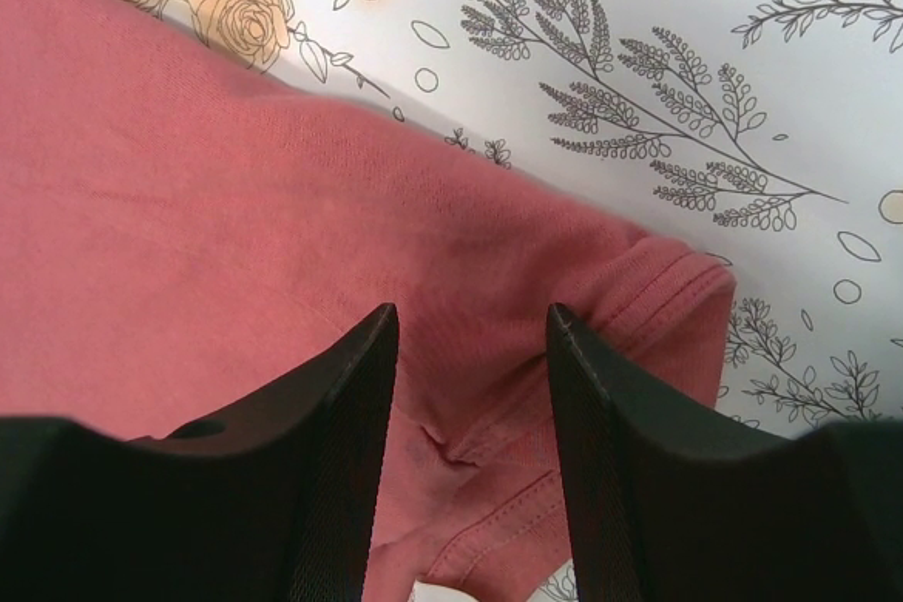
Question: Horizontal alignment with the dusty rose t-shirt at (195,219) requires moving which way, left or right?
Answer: left

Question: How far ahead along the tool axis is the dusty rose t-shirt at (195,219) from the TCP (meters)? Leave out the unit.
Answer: 0.033

